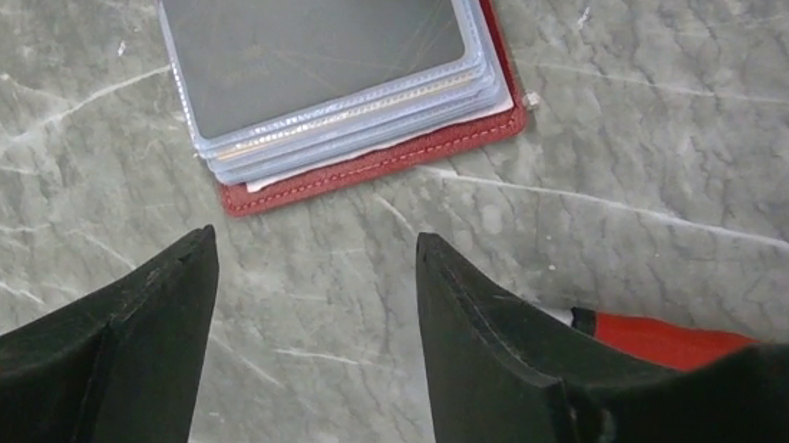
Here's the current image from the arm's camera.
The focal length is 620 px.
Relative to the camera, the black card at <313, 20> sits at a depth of 7.3 in.
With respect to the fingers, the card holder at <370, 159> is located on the right.
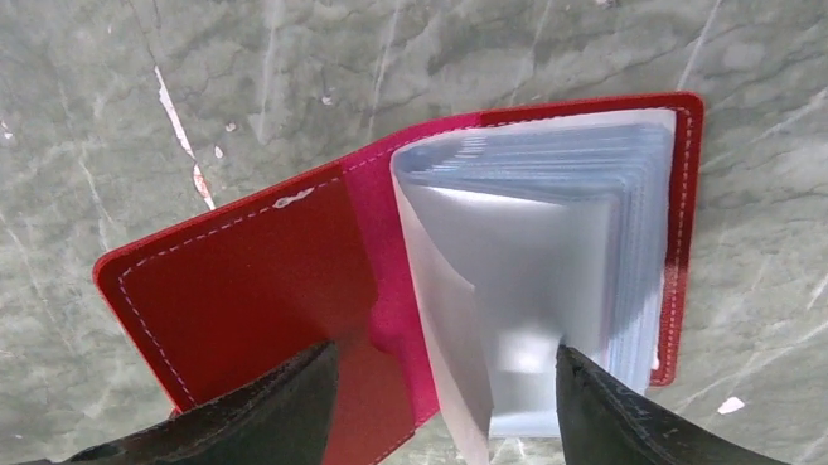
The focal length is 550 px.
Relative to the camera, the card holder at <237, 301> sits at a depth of 4.9 in.
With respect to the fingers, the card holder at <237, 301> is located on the left.
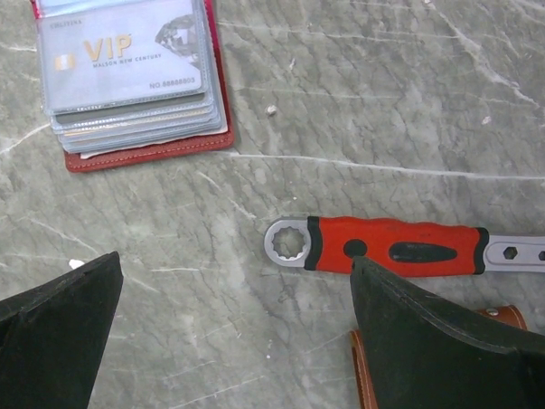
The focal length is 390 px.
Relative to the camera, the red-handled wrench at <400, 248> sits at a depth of 9.2 in.
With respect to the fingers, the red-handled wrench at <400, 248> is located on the right.
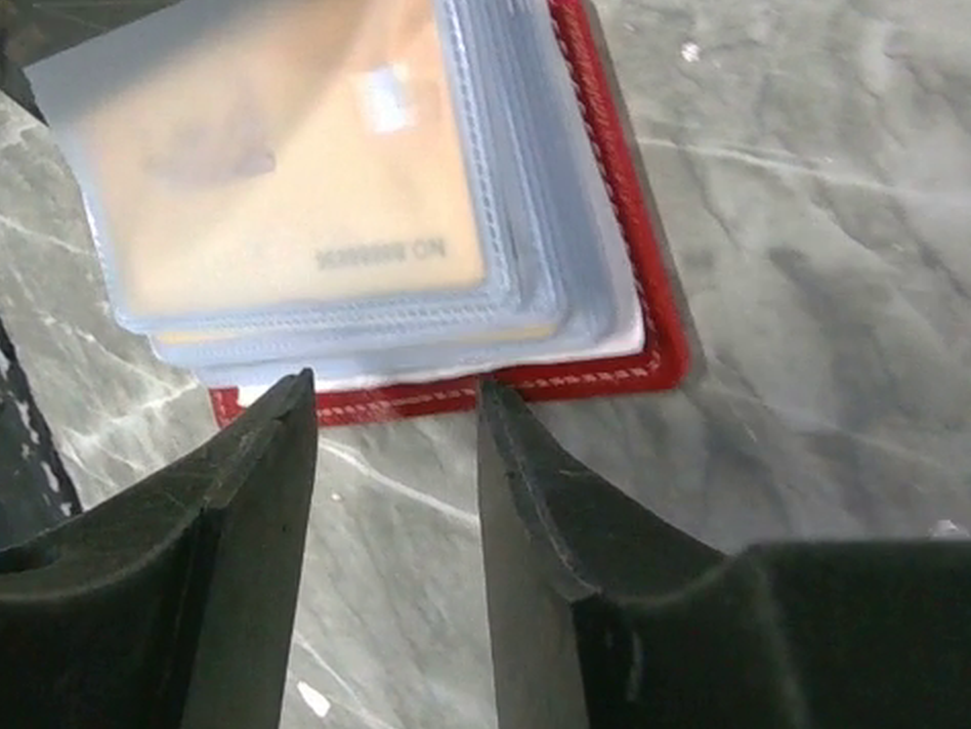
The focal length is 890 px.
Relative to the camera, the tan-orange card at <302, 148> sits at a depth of 5.3 in.
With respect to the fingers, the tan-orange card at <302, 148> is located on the left.
